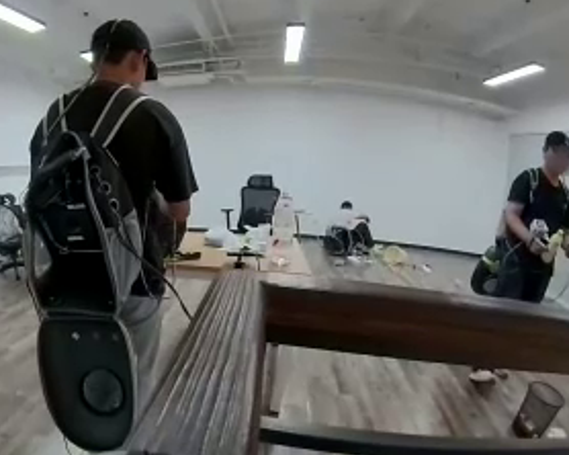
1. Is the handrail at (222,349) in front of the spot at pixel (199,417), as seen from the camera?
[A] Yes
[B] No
B
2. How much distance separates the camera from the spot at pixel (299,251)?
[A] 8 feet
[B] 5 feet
B
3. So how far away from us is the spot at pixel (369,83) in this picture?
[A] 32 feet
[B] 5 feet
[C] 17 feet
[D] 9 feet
C
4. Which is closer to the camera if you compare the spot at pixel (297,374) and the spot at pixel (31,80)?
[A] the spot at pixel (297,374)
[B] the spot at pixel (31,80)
A
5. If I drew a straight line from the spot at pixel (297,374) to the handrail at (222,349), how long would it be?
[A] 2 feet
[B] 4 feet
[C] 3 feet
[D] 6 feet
D
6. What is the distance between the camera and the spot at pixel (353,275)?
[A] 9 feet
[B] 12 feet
B
